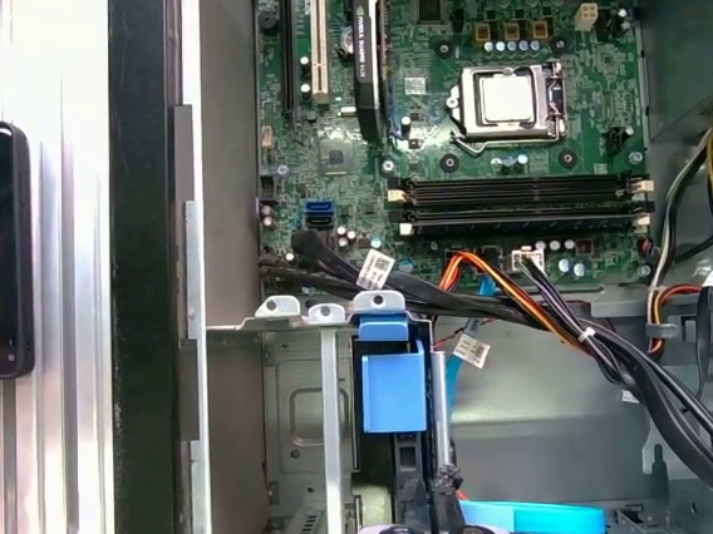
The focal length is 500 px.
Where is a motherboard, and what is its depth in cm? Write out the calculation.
Position in the image: (433, 128)
Opposite edges: (260, 143), (644, 143)
Apparent size = 644 - 260 = 384 px
Real size ≈ 24.4 cm
Distance = focal length * real size / apparent size = 500 * 24.4 / 384 = 31.8 cm
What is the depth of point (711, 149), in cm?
29.8
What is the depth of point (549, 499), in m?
0.318
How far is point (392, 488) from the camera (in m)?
0.170
